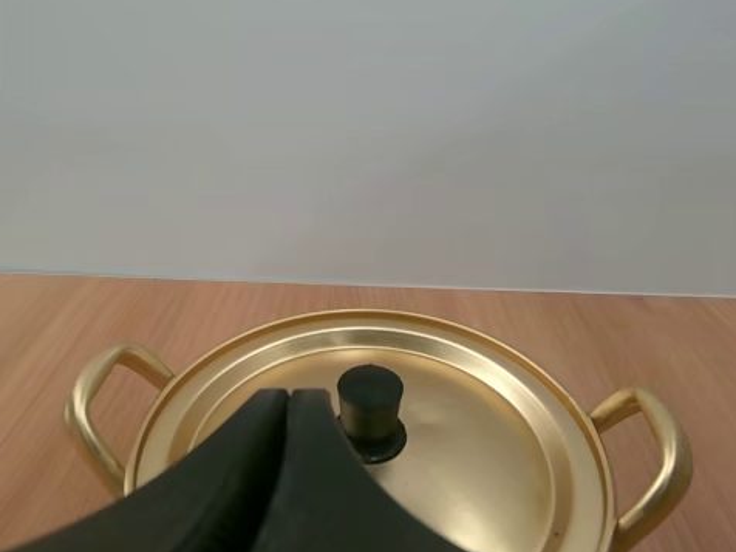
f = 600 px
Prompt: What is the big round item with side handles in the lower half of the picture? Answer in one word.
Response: Pot

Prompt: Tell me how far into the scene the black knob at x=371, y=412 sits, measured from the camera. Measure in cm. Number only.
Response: 19.9

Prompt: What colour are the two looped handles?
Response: Gold

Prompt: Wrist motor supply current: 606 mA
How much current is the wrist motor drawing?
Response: 606 mA

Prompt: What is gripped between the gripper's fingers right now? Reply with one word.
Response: Nothing

